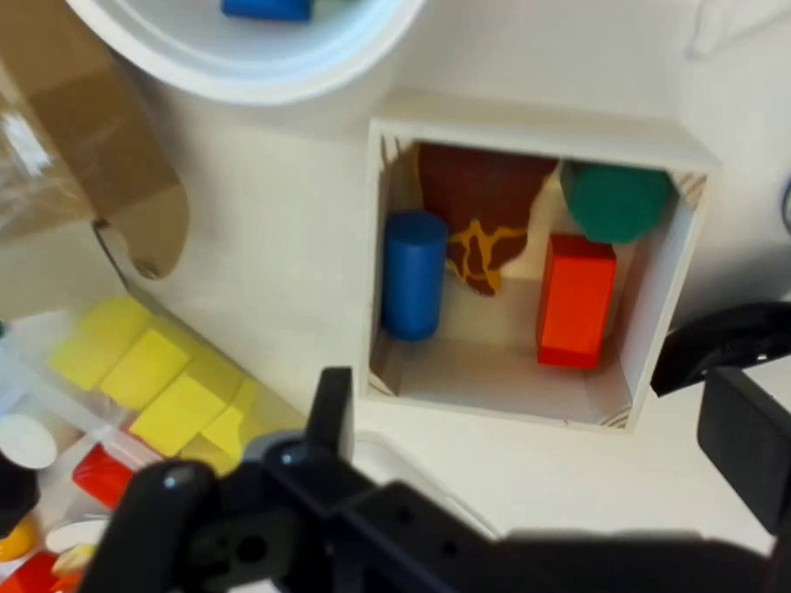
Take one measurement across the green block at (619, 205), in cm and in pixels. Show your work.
Physical size ≈ 4.3 cm
Edge pixels: (563, 199), (666, 210)
Apparent size = √((666 − 563)² + (210 − 199)²) = 104 px
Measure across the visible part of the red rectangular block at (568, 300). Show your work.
Physical size ≈ 3.2 cm
Edge pixels: (541, 297), (610, 307)
Apparent size = √((610 − 541)² + (307 − 297)²) = 70 px
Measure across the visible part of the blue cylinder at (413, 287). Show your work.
Physical size ≈ 6.4 cm
Edge pixels: (411, 341), (417, 210)
Apparent size = √((417 − 411)² + (341 − 210)²) = 131 px
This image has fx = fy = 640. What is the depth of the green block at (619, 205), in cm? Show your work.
Depth = focal length × physical size ÷ apparent size = 640 × 4.3 ÷ 104 = 26.5 cm
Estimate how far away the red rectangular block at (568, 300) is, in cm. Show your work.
Depth = focal length × physical size ÷ apparent size = 640 × 3.2 ÷ 70 = 29.3 cm
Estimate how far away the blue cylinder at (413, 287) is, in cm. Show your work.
Depth = focal length × physical size ÷ apparent size = 640 × 6.4 ÷ 131 = 31.3 cm
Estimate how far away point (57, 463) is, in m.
0.41
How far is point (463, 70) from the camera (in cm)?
28.3
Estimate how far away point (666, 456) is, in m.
0.38
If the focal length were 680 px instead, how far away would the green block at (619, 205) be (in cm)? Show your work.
Depth = focal length × physical size ÷ apparent size = 680 × 4.3 ÷ 104 = 28.1 cm
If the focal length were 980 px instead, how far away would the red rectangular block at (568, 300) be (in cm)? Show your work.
Depth = focal length × physical size ÷ apparent size = 980 × 3.2 ÷ 70 = 44.8 cm
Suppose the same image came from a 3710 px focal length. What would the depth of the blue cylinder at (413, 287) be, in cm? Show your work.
Depth = focal length × physical size ÷ apparent size = 3710 × 6.4 ÷ 131 = 181.3 cm
